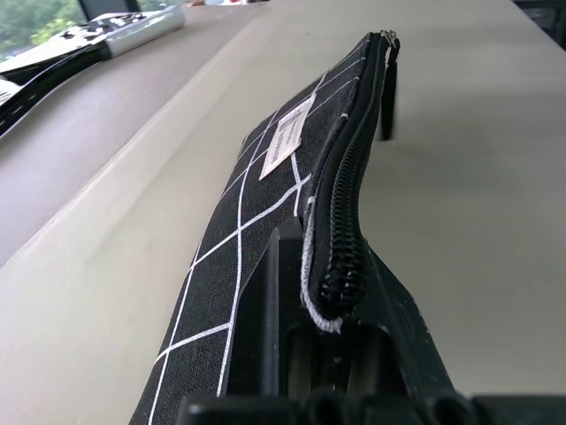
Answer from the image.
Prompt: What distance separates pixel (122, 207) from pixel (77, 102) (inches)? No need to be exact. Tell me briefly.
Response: Estimated: 7 inches.

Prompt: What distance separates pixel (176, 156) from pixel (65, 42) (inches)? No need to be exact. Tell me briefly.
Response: Estimated: 13 inches.

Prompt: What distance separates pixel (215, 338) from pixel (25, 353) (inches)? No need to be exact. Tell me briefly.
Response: Estimated: 4 inches.

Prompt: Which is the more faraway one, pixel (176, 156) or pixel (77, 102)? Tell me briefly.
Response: Pixel (77, 102) is deeper.

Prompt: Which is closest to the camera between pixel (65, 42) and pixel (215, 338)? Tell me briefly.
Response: That would be pixel (215, 338).

